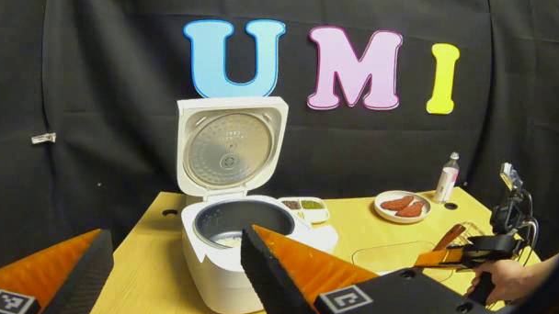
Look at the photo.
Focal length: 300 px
(1) Could you estimate how far the surface at column 108, row 84 is from the camera? No need to be exact.
Solution: roughly 83 centimetres
(2) dist the surface at column 39, row 52 to the surface at column 219, row 265? No need to be exact.
Solution: roughly 93 centimetres
(3) Estimate how far from the lens the surface at column 219, row 265 is. No need to be exact.
Solution: roughly 40 centimetres
(4) Could you estimate how far the surface at column 136, row 29 is from the camera? No need to be exact.
Solution: roughly 78 centimetres
(5) How far does the camera sit from the surface at column 88, row 169? No need to be exact.
Solution: roughly 91 centimetres
(6) Distance of the surface at column 239, row 220 from the lens? No need to be exact.
Solution: roughly 67 centimetres
